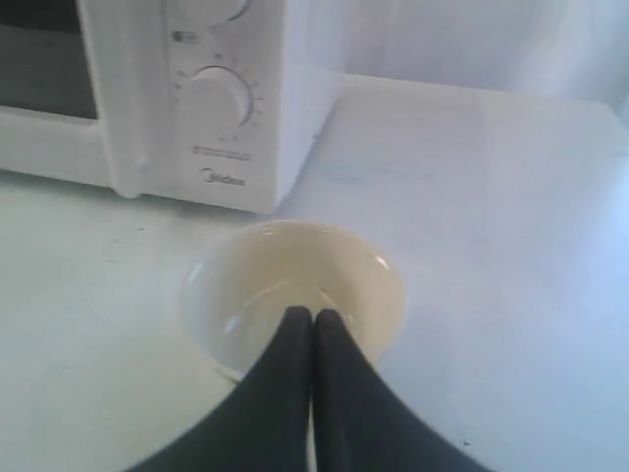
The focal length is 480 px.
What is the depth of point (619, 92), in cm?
68.9
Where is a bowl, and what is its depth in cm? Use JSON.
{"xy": [286, 265], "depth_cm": 33.9}
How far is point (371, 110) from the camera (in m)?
0.62
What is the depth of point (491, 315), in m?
0.33
